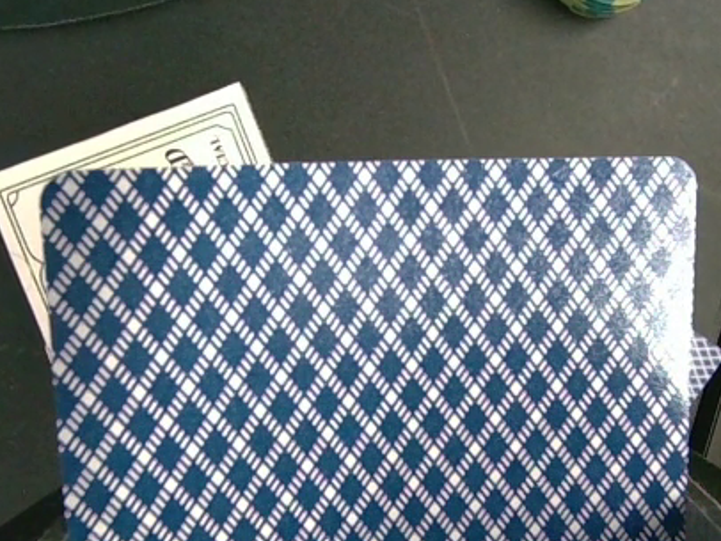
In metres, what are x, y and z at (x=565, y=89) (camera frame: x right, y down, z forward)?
(0.075, -0.066, 0.248)

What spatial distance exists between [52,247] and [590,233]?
0.174ft

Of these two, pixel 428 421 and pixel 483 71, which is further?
pixel 483 71

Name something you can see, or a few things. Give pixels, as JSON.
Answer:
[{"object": "white printed card", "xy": [134, 158]}]

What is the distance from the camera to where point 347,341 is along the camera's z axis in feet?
0.23

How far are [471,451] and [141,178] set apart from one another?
43 mm

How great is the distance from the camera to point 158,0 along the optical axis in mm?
241

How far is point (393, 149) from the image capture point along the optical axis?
0.25 m

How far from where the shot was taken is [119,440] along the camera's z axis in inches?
2.77

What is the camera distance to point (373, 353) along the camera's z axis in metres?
0.07

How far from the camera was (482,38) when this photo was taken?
24.6 centimetres

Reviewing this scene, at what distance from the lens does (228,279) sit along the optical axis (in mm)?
69

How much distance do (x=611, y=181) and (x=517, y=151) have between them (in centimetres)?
18.5

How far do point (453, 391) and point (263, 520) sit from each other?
0.076 feet

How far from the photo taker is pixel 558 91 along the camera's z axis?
0.25m

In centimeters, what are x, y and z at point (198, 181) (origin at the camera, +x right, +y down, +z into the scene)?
(-1.5, -0.9, 6.7)

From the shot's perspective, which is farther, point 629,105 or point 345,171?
point 629,105
